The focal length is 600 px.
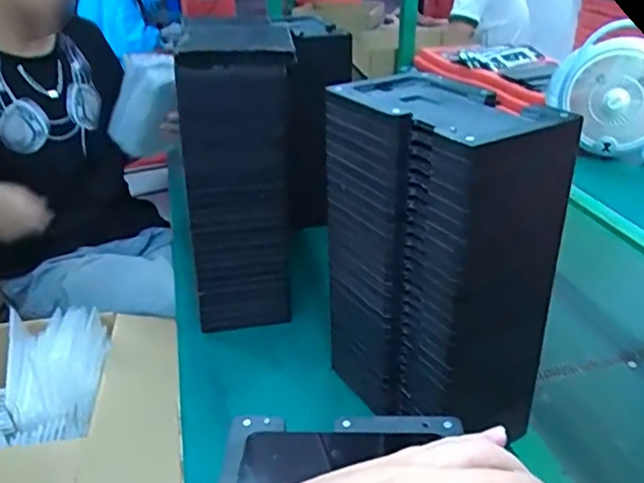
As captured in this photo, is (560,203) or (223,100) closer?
(560,203)

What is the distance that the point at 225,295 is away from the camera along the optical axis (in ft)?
2.421

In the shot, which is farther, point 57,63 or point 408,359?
point 57,63

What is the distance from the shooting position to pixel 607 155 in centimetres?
128.2

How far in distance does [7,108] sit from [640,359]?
1.075 meters

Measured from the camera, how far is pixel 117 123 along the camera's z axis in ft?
4.176

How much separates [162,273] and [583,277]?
73.7 cm

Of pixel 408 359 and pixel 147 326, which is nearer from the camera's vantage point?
pixel 408 359

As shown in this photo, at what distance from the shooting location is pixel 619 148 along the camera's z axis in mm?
1266

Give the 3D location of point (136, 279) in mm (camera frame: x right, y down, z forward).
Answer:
(-351, 71, 1134)

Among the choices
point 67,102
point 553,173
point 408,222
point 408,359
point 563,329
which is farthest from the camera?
point 67,102

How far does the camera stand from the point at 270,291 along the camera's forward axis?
764mm

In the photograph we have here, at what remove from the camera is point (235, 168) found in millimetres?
664

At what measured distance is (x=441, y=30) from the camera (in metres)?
2.627

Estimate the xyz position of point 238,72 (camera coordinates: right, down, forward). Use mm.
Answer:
(-85, -173, 612)

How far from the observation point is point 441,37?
8.647 feet

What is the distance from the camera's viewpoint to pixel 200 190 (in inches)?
26.35

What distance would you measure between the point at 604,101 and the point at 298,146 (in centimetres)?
84.2

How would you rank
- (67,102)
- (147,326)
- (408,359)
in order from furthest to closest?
(67,102) > (147,326) > (408,359)

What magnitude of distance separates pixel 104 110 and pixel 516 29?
1929mm

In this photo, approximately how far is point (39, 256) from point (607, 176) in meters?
1.204

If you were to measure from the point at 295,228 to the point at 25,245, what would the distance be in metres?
0.749

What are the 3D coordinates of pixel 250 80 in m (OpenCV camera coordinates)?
(-0.073, -0.166, 0.619)
